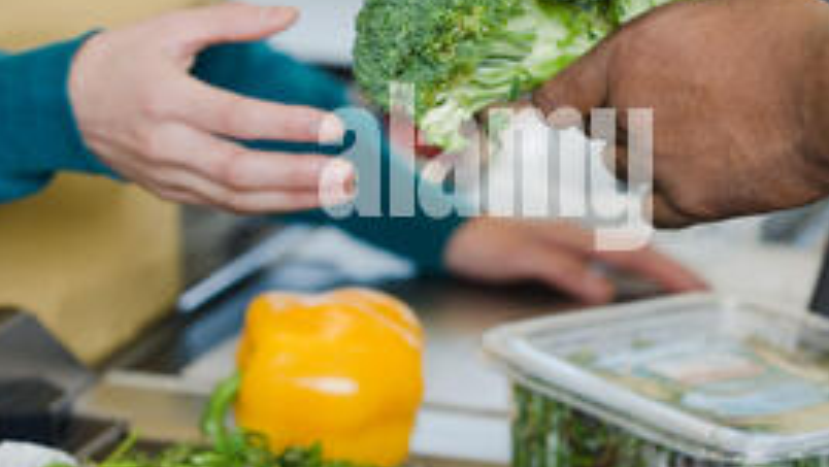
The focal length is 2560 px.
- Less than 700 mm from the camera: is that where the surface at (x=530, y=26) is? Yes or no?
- no
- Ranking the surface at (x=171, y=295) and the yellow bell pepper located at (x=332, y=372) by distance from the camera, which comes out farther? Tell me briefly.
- The surface at (x=171, y=295) is the more distant one.
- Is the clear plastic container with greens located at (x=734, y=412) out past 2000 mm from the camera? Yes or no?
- no
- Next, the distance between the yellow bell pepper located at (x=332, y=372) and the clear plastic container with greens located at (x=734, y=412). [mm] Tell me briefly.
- Approximately 210 mm.
